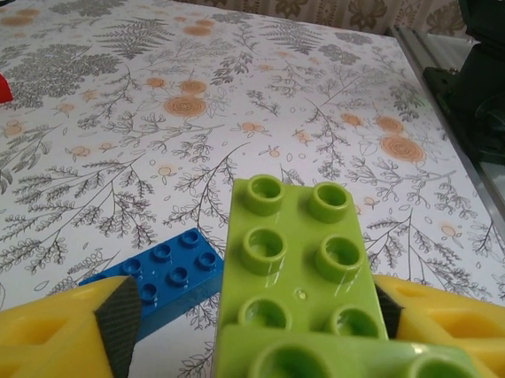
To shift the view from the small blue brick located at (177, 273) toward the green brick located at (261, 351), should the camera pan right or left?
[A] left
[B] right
B
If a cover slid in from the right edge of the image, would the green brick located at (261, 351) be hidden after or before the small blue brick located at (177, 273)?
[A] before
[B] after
A
